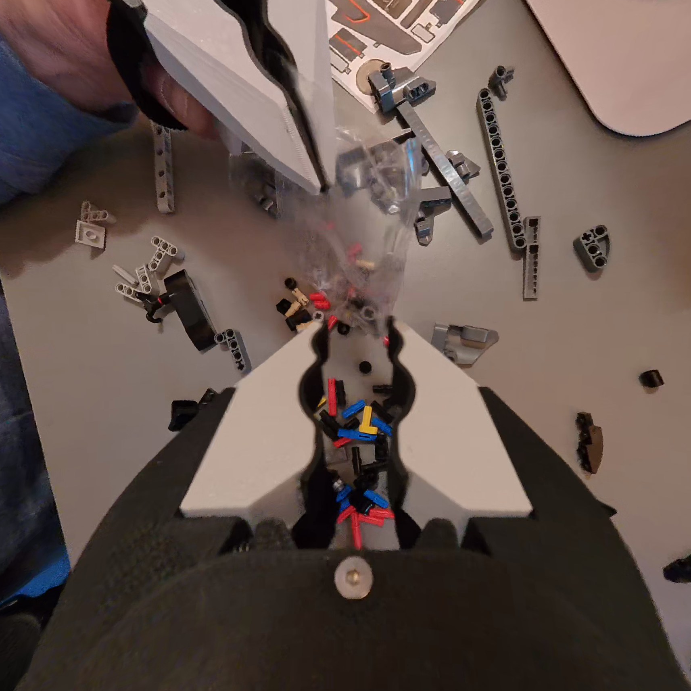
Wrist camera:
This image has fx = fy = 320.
From the look of it, the point at (677, 331) is 6.8 inches from the camera.
Along the camera's viewing axis, the point at (365, 367) is 8.0 inches out.
From the lens, the point at (328, 8) is about 9.3 inches away.
The point at (328, 8) lies at a distance from the point at (365, 367) of about 10.0 inches.
In this image, the point at (338, 384) is behind the point at (444, 455) by roughly 5.3 inches.
